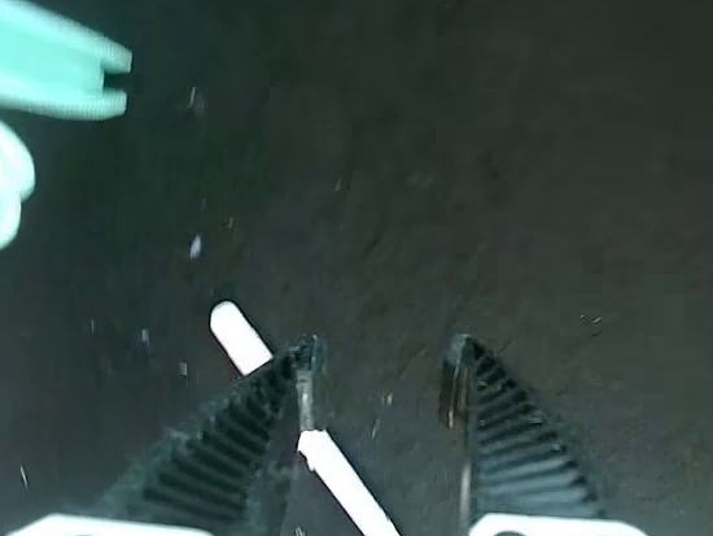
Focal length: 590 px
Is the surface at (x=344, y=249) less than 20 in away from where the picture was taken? Yes
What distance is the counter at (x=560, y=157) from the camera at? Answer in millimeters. 253
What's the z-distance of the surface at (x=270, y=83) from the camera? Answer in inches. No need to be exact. 9
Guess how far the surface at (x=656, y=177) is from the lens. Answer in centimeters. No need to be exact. 26
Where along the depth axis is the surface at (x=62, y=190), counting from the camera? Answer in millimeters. 236
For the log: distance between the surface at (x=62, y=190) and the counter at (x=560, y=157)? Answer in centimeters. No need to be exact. 21
